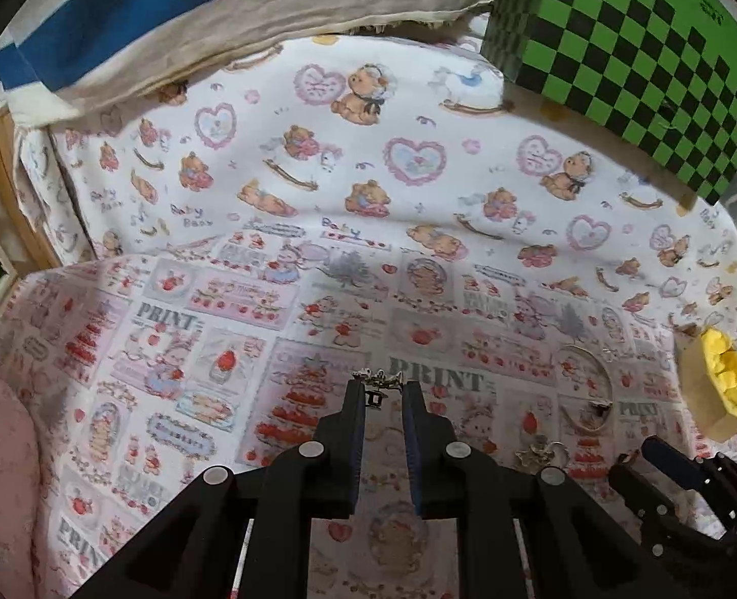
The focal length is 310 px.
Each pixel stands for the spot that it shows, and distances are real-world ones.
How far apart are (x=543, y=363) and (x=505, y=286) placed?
6.5cm

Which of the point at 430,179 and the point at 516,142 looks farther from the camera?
the point at 430,179

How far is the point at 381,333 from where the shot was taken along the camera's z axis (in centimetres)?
17.7

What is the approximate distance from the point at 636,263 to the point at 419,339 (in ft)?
0.64

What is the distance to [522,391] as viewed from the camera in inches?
6.41

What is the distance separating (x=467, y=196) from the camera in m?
0.18

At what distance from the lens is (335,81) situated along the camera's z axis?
142 mm

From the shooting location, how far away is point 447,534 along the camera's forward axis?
0.362 ft

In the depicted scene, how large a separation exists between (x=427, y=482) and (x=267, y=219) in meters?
0.22

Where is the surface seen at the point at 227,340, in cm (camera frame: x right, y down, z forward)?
(-8.2, 2.3, 16.8)

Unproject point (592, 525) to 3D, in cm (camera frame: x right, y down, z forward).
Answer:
(4.6, 4.7, 3.9)

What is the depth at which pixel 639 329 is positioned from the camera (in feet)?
0.69

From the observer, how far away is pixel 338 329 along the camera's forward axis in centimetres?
17.6

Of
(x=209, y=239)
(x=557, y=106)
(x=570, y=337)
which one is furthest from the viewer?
(x=209, y=239)

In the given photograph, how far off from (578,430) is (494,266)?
137 millimetres

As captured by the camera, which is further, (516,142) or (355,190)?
(355,190)

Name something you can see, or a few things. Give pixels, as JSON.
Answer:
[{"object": "box", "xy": [722, 391]}]

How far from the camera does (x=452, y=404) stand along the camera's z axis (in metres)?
0.15
